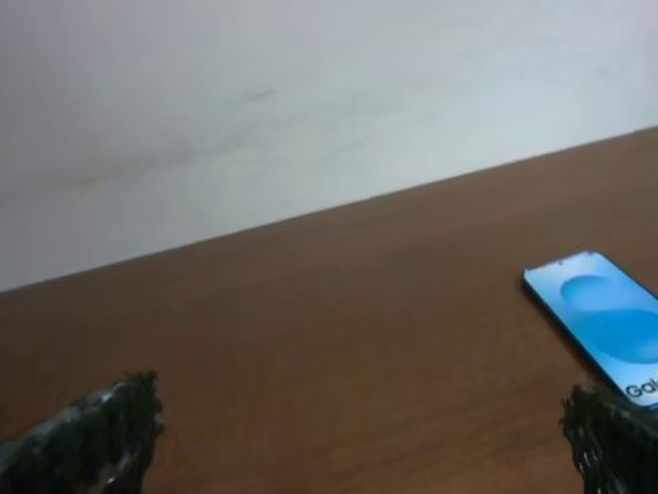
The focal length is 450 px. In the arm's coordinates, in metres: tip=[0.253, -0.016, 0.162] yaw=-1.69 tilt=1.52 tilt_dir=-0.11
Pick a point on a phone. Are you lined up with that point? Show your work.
Phone: pixel (654, 356)
Spot straight below the gripper: below the picture
Gap right in the picture ≈ 0.155 m
Gap up in the picture ≈ 0.154 m
Picture right, in the arm's axes = (cos(yaw), sin(yaw)) = (cos(-1.69), sin(-1.69)) = (-0.119, -0.993)
Picture up, in the arm's axes = (-sin(yaw), cos(yaw)) = (0.993, -0.119)
Move = gap right × picture right + gap up × picture up = 0.155 × (-0.119, -0.993) + 0.154 × (0.993, -0.119) = (0.134, -0.172) m
Goal = tip + move = (0.253, -0.016) + (0.134, -0.172) = (0.387, -0.188) m
Distance to move = √(0.134² + (-0.172)²) = 0.218 m
Lined up (within 0.02 m)? 0.218 ≥ 0.02, so no
